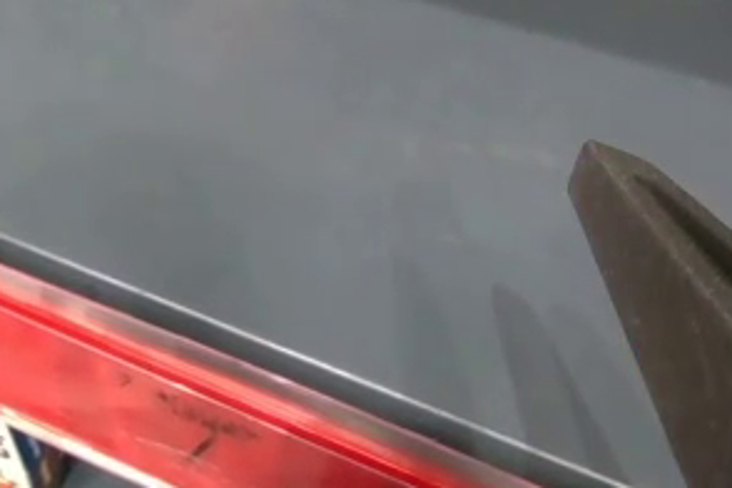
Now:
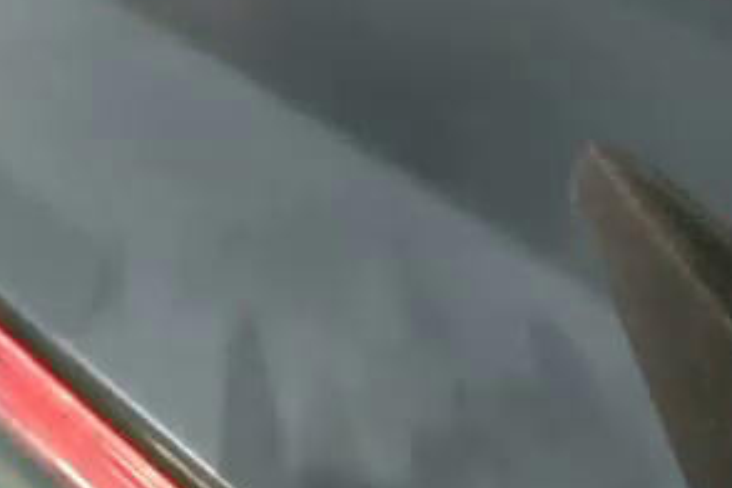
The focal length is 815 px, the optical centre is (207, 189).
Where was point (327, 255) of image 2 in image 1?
hidden
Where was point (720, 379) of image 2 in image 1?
on the gripper
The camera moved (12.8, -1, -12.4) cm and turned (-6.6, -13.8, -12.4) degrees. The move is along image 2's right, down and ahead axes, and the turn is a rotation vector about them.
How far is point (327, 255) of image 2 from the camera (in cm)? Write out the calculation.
Match in image 1: hidden, so can't triangulate
Depth by eye ≈ 32.1 cm
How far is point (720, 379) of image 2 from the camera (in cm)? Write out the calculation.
Match in image 1: it moves with the camera, so can't triangulate
Depth by eye ≈ 8.7 cm
